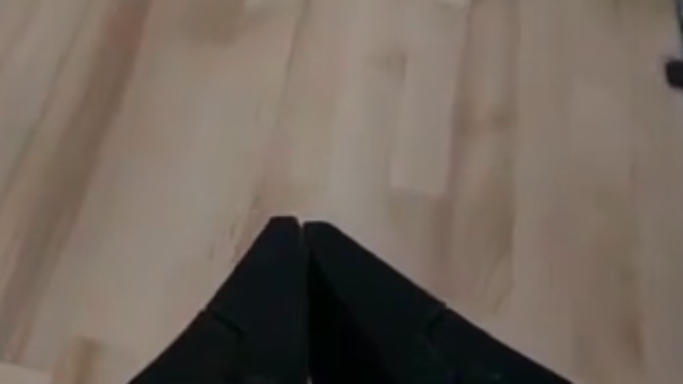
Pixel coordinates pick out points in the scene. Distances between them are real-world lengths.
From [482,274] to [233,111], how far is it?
0.21 m

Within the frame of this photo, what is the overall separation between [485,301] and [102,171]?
0.906 feet

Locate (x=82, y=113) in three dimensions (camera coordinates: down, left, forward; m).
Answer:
(-0.056, 0.186, 0.491)

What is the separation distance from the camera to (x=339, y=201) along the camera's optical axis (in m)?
0.52

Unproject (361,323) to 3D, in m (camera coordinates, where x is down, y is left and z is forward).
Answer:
(0.013, -0.002, 0.075)

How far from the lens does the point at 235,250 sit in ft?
1.57

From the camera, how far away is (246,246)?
48.2 centimetres

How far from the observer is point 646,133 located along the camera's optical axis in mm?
615

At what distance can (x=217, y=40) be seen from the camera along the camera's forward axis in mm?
548

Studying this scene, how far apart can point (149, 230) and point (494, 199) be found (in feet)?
0.83

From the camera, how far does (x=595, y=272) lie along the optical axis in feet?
1.79

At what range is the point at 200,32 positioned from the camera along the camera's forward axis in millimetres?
548

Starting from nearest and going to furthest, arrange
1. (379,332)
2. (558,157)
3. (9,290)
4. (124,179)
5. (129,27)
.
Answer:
(379,332) → (9,290) → (124,179) → (129,27) → (558,157)

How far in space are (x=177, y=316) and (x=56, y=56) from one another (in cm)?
21.7

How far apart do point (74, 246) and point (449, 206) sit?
26.6cm

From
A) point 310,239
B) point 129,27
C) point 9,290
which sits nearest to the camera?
point 310,239

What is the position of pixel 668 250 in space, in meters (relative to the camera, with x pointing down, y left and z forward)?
(0.042, -0.237, 0.569)

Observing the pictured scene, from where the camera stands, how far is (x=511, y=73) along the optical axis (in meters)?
0.61

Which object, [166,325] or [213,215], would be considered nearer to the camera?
[166,325]

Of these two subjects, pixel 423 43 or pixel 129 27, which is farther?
pixel 423 43

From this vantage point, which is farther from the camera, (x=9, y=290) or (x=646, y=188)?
(x=646, y=188)

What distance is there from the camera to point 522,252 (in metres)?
0.54

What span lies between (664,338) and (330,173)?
0.836ft
